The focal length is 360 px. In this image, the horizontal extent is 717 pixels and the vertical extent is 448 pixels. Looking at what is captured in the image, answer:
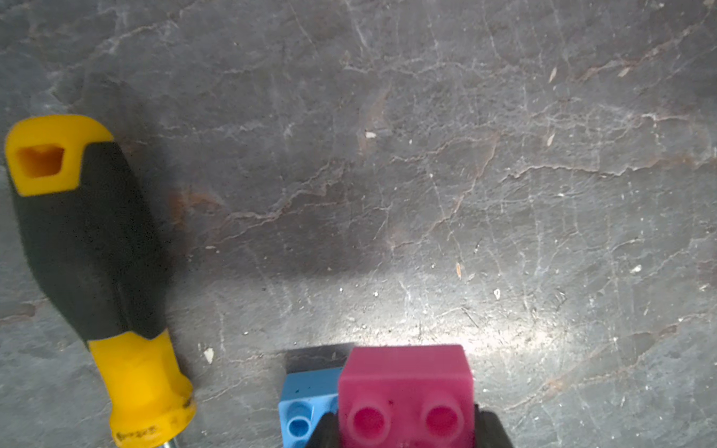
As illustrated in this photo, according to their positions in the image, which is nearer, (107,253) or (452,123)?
(107,253)

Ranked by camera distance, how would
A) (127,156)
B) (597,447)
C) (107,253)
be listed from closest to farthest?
(107,253) < (127,156) < (597,447)

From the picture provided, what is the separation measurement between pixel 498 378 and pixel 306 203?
0.384ft

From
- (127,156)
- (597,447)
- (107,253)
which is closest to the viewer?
(107,253)

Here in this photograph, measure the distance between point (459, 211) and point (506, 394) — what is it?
0.289ft

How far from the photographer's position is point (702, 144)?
0.15 m

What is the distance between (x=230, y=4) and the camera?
5.37 inches

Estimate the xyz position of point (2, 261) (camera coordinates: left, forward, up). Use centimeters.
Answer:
(12.7, 14.8, -1.3)

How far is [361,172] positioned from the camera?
14.6 cm

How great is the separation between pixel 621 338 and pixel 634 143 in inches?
3.47

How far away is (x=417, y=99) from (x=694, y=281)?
16.1cm

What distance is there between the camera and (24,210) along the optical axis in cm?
11.7

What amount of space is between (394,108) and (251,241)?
75 mm

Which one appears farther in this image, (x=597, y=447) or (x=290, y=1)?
(x=597, y=447)

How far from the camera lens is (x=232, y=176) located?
145 mm

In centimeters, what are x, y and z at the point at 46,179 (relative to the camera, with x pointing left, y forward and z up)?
(8.8, 11.6, 1.2)

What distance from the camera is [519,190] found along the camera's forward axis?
5.83 inches

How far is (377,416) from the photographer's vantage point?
3.25 inches

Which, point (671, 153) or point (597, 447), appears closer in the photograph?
point (671, 153)

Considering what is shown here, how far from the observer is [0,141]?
14.2 centimetres

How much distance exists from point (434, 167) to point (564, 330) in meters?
0.10

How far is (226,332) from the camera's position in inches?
6.07

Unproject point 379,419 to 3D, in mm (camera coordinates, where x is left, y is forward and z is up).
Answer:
(-5, 82, -43)
